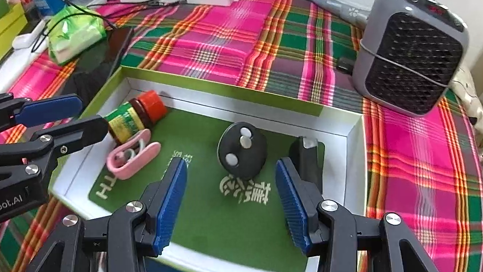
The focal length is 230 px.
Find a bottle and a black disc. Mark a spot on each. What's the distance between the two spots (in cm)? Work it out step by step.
Bottle: pixel (135, 114), depth ≈ 17.9 cm
Black disc: pixel (241, 155), depth ≈ 16.5 cm
Offset in the image plane ≈ 9.3 cm
Depth offset = 17.9 - 16.5 = 1.4 cm
Total distance = √(offset in the image plane² + depth offset²) = √(9.3² + 1.4²) = 9.4 cm
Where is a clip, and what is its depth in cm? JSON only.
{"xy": [131, 157], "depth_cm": 16.9}
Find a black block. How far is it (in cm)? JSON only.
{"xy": [308, 159], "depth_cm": 15.1}
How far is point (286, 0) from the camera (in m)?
0.385
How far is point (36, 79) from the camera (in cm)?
26.7
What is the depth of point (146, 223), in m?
0.071
